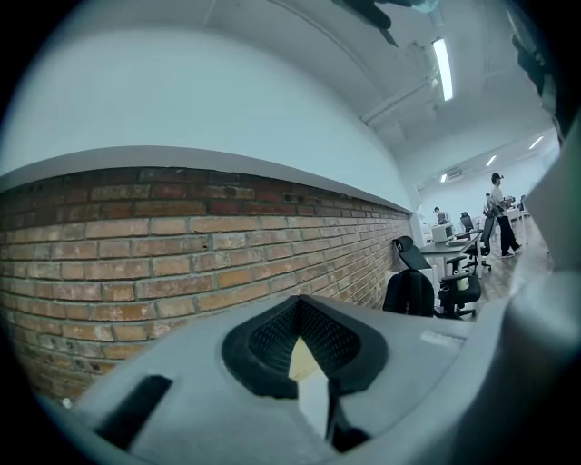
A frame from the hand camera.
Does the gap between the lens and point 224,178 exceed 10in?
Yes.

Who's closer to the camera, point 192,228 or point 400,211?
Point 192,228.

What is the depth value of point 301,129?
22.2in.

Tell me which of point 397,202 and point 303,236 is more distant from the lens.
Point 397,202.

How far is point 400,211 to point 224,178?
102.6in.

